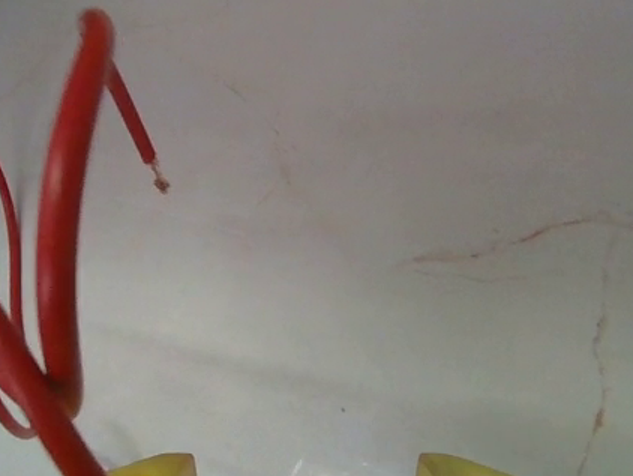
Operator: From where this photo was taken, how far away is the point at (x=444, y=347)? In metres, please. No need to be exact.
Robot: 0.12
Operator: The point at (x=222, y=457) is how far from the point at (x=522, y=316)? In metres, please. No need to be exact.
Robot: 0.08
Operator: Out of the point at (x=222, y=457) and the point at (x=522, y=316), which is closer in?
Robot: point at (x=522, y=316)
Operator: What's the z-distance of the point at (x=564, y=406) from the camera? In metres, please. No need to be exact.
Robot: 0.10
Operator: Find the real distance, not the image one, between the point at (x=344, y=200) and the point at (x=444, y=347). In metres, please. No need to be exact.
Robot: 0.04
